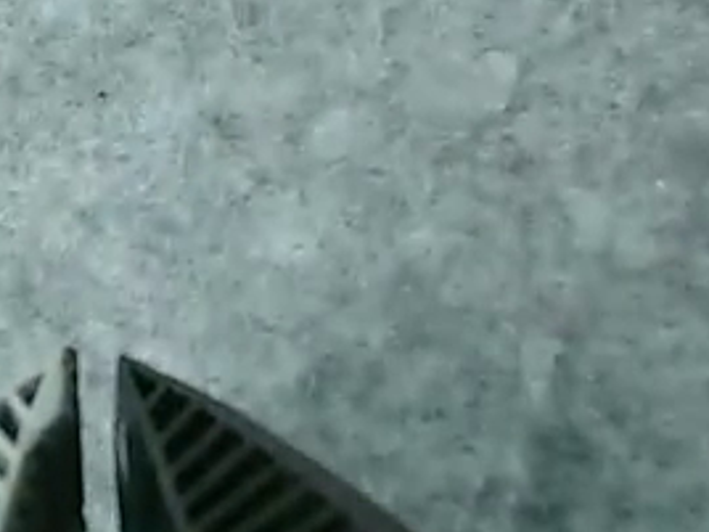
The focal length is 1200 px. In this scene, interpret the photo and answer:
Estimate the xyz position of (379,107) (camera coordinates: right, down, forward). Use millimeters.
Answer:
(4, -23, 171)

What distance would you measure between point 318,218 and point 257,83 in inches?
0.88

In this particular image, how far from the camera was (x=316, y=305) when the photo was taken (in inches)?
6.43

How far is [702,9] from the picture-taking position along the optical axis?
0.175 metres

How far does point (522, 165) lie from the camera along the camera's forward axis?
0.555 feet

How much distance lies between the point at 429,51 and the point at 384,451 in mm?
57

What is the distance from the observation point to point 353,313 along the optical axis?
163mm

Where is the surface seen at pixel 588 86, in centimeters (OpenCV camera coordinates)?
(3.2, -2.5, 17.2)

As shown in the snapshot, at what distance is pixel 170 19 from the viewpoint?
6.91 inches

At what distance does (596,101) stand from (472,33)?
2.0cm

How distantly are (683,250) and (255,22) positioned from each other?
6.7 cm

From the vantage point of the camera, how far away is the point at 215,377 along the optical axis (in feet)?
0.523

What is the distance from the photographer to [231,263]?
0.165 m

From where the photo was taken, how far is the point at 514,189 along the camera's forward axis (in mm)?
168

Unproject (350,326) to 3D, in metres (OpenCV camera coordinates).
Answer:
(-0.001, 0.008, 0.163)

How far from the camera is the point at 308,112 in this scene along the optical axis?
0.562 ft

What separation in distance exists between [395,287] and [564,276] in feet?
0.072

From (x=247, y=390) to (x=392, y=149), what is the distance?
0.039 meters
